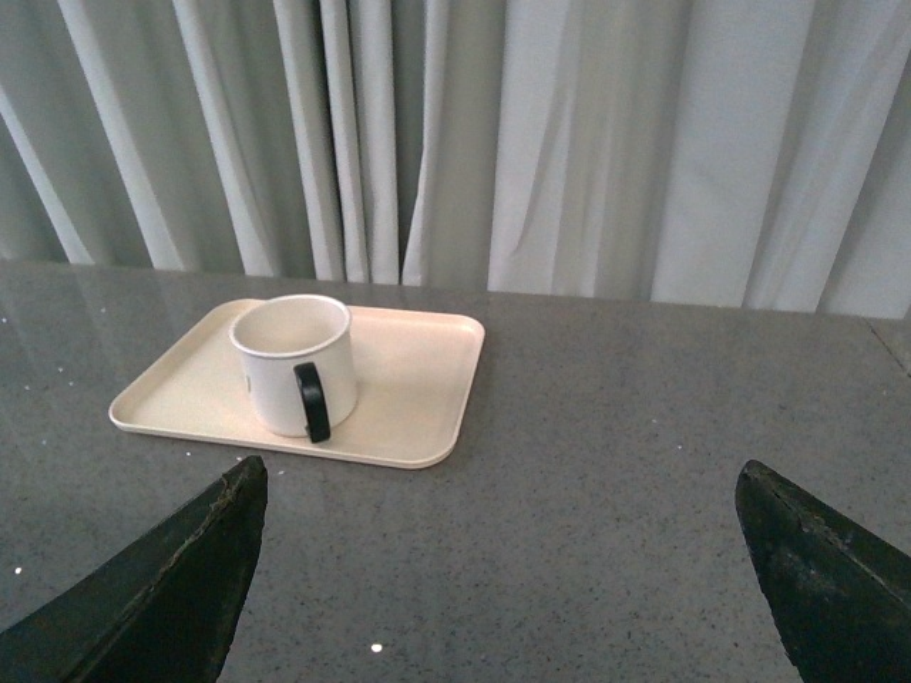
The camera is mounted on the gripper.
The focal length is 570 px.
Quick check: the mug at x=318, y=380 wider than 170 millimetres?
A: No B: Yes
A
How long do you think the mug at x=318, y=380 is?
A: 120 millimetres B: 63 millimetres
A
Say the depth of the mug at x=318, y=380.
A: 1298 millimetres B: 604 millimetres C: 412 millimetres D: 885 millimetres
C
